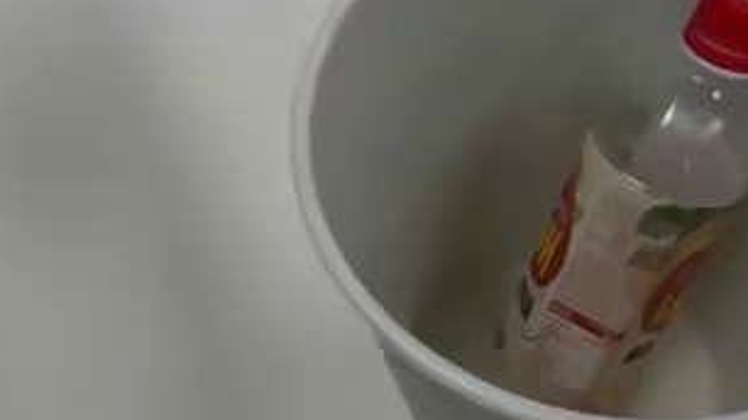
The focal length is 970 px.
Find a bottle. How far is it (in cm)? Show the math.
Location: (619, 242)
Endpoints: (583, 152), (721, 235)
Size in the image = sqrt((721 - 583)**2 + (235 - 152)**2) = 161 px
True size ~ 6.4 cm
Distance = focal length * true size / size in the image = 970 * 6.4 / 161 = 38.6 cm
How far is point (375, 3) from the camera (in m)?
0.324
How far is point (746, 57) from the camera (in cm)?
33.6
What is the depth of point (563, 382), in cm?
44.9
